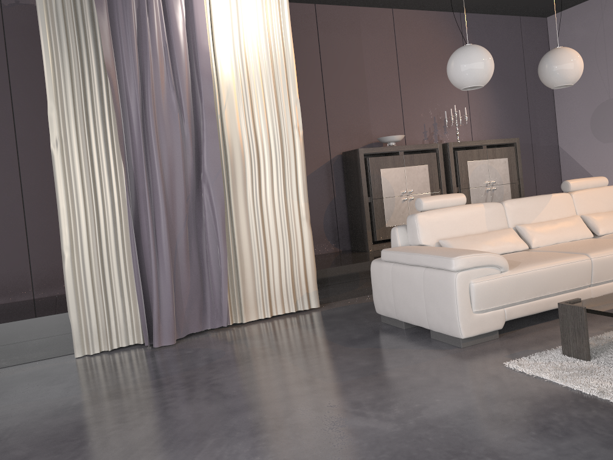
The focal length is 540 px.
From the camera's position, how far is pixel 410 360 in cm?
299

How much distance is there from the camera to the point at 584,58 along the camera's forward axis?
6717 millimetres

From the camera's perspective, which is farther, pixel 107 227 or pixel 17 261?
pixel 17 261

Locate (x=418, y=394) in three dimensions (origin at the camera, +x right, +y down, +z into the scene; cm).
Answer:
(51, 75, 251)

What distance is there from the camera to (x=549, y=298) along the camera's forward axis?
11.0 ft

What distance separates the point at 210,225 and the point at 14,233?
188cm

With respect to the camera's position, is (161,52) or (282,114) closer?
(161,52)

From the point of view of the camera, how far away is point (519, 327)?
3.39 m

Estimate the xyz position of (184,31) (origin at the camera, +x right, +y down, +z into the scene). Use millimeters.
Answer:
(-888, -1451, 3865)

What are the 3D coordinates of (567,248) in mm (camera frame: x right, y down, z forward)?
(1826, 126, 3770)

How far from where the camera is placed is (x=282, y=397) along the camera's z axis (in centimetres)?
264

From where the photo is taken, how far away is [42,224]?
15.4 feet

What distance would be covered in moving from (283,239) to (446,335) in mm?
1630

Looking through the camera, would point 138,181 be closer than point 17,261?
Yes

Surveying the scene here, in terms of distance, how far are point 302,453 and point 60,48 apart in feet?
10.2

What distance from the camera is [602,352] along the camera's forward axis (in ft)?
9.13

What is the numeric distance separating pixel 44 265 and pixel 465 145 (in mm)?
4498

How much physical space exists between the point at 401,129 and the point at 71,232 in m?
3.86

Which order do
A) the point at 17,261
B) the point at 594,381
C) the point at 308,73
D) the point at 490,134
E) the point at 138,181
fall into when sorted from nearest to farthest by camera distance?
1. the point at 594,381
2. the point at 138,181
3. the point at 17,261
4. the point at 308,73
5. the point at 490,134

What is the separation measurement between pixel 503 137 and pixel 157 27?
15.5 ft

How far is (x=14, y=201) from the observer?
15.1ft

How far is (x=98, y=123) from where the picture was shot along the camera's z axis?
12.4 ft

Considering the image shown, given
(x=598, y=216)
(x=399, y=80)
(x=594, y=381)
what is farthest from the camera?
(x=399, y=80)
